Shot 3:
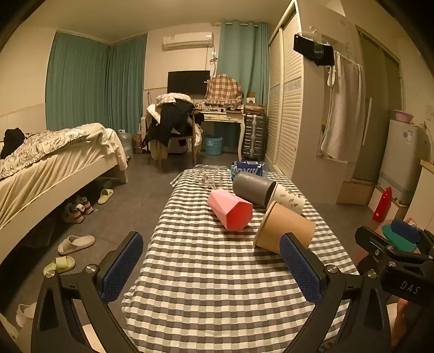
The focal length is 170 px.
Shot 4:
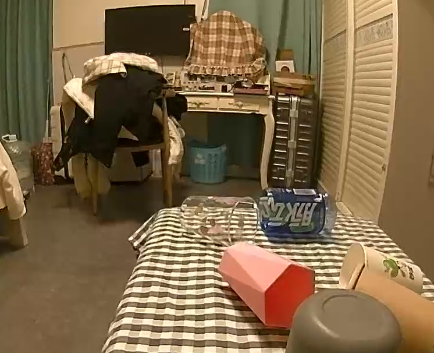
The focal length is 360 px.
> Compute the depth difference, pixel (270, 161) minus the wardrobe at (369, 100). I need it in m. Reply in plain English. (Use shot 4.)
From the camera, pixel (270, 161) is more distant than the wardrobe at (369, 100) by 0.823 m.
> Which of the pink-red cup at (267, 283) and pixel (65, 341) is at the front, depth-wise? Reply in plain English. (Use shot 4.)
Of the pink-red cup at (267, 283) and pixel (65, 341), the camera is closer to the pink-red cup at (267, 283).
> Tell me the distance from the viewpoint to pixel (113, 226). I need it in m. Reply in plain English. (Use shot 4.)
Looking through the camera, pixel (113, 226) is about 1.860 m away.
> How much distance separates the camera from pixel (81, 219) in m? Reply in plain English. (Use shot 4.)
The depth at pixel (81, 219) is 1.963 m.
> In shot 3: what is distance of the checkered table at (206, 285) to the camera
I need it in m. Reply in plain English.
The distance from the camera to the checkered table at (206, 285) comes out to 0.211 m.
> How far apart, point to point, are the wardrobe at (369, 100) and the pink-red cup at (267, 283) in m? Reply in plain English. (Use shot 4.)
A straight line from the wardrobe at (369, 100) to the pink-red cup at (267, 283) would be 1.643 m long.
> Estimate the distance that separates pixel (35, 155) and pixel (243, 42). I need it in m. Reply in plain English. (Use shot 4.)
Pixel (35, 155) and pixel (243, 42) sit about 1.831 m from each other.
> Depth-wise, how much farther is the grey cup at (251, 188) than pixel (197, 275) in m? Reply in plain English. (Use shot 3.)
Behind pixel (197, 275), at a greater camera distance, sits the grey cup at (251, 188), by 0.168 m.
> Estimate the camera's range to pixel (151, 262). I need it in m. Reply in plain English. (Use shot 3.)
The camera is separated from pixel (151, 262) by 0.241 m.
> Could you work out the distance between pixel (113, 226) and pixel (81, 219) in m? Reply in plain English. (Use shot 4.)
The direct distance between pixel (113, 226) and pixel (81, 219) works out to 0.253 m.
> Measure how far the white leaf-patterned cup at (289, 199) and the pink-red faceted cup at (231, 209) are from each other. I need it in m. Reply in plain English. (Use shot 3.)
The distance from the white leaf-patterned cup at (289, 199) to the pink-red faceted cup at (231, 209) is 0.139 m.
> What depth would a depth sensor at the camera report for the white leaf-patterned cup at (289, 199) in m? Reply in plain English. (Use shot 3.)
The distance from the camera to the white leaf-patterned cup at (289, 199) is 0.333 m.
